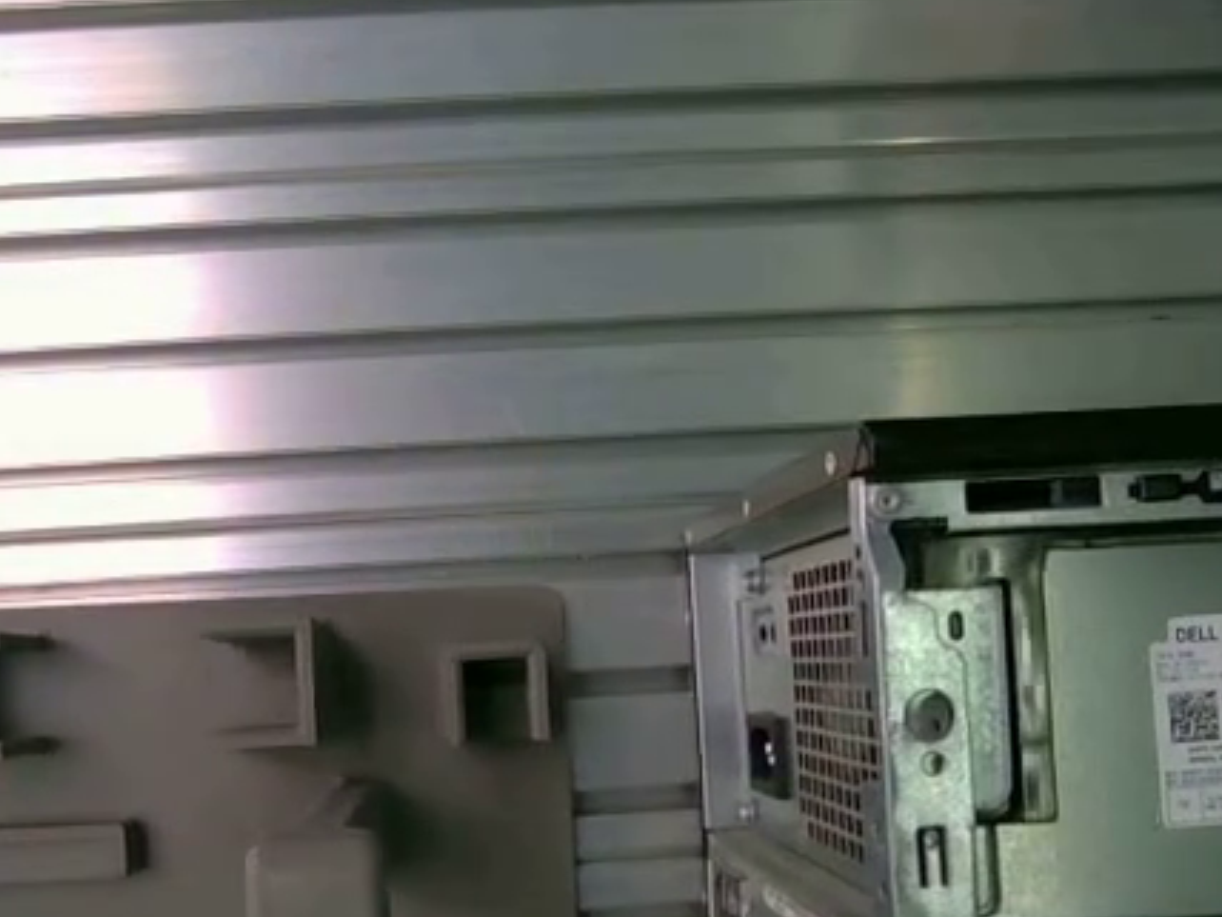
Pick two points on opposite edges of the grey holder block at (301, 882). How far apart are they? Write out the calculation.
Physical size ≈ 2.8 cm
Opposite edges: (245, 886), (382, 877)
Apparent size = sqrt((382 - 245)^2 + (886 - 877)^2) = 137 px
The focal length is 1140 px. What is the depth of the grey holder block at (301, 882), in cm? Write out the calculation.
Depth = focal length * physical size / apparent size = 1140 * 2.8 / 137 = 23.3 cm
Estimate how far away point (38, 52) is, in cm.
38.6
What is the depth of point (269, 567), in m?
0.383
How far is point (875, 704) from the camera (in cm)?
21.6
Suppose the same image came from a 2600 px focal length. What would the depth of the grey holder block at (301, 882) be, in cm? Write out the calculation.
Depth = focal length * physical size / apparent size = 2600 * 2.8 / 137 = 53.1 cm
